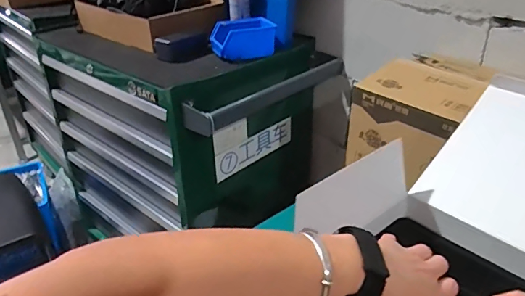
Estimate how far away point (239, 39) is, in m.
0.982
